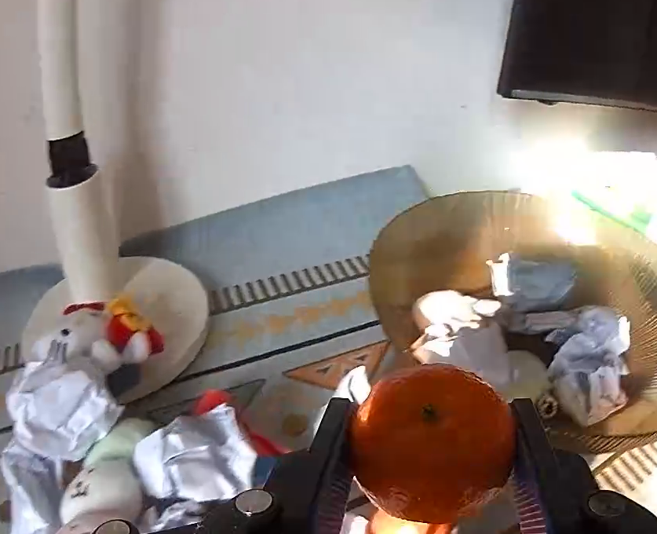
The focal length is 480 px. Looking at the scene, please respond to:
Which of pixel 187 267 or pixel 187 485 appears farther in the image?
pixel 187 267

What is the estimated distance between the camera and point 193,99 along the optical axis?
39.1cm

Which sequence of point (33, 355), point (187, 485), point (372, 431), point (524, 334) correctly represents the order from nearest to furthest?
point (372, 431)
point (187, 485)
point (33, 355)
point (524, 334)

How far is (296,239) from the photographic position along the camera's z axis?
1.508 ft

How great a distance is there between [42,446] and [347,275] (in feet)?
0.951

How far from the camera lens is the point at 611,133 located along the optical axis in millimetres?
627

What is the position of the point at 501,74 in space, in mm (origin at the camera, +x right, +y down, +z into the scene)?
(148, -175, 387)

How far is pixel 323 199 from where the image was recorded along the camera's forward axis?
48.4 centimetres

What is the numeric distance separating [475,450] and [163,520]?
168mm

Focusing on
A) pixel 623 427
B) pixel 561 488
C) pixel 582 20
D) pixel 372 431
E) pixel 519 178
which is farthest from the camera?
pixel 519 178

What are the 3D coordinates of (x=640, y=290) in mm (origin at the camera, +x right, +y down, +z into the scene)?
(266, 19, 352)

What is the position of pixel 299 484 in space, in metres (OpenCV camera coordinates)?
(-0.007, 0.041, 0.086)

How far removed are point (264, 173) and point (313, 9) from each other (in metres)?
0.160

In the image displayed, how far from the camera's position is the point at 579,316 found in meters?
0.313

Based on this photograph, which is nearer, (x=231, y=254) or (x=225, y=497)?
(x=225, y=497)

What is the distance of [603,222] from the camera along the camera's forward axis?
385 millimetres

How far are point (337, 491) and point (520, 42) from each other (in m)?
0.399

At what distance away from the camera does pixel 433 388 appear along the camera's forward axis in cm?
10.1

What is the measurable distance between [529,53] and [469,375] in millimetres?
370

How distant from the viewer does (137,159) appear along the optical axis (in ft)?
1.306

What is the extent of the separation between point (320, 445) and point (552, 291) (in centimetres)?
29.4

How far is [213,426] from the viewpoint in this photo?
8.98 inches

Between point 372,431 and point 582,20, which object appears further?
point 582,20
